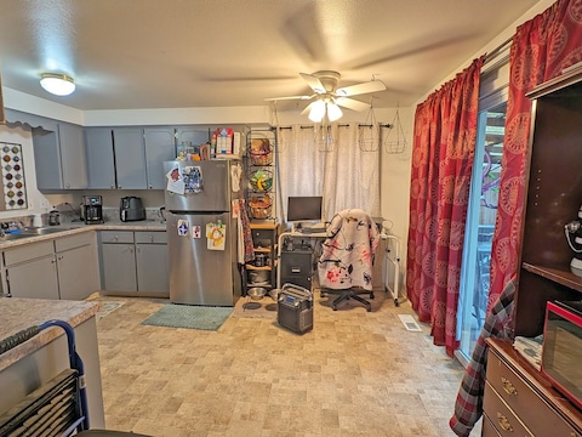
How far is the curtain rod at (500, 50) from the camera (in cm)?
188.1
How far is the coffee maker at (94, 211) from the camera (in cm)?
405.1
